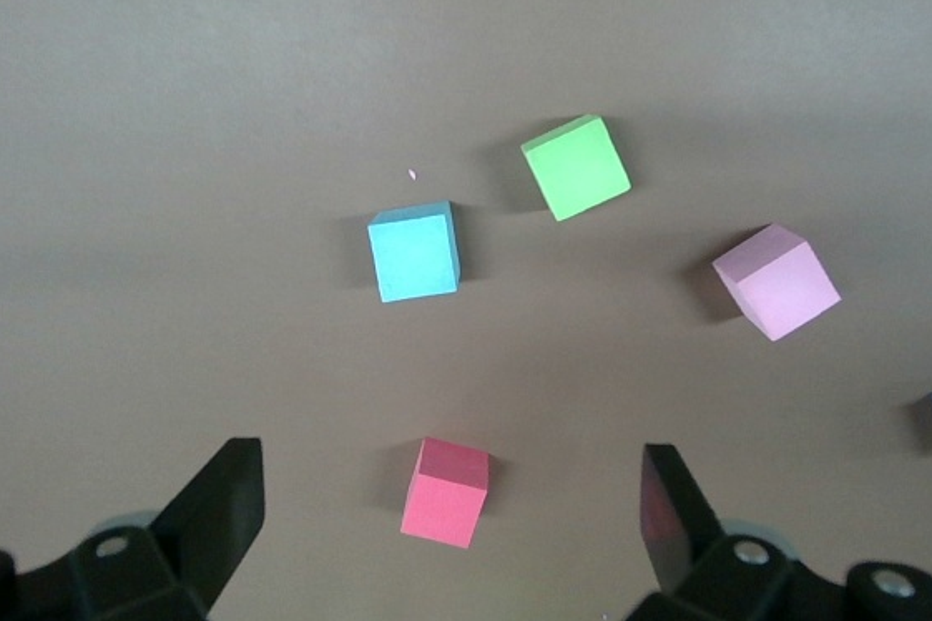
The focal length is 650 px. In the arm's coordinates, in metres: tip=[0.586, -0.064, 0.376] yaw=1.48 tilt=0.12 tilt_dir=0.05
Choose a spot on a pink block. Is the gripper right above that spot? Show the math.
Pink block: at (449, 484)
Going straight down, the gripper lands at: (473, 213)
Gap right in the image ≈ -0.026 m
Gap up in the image ≈ -0.221 m
Image right, in the arm's axes = (cos(yaw), sin(yaw)) = (cos(1.48), sin(1.48)) = (0.091, 0.996)
Image up, in the arm's axes = (-sin(yaw), cos(yaw)) = (-0.996, 0.091)
Move = gap right · image right + gap up · image up = -0.026 · (0.091, 0.996) + (-0.221) · (-0.996, 0.091) = (0.218, -0.046) m
Target = tip + move = (0.586, -0.064) + (0.218, -0.046) = (0.804, -0.110) m
Distance to move = √(0.218² + (-0.046)²) = 0.223 m
Lined up (within 0.02 m)? 0.223 ≥ 0.02, so no
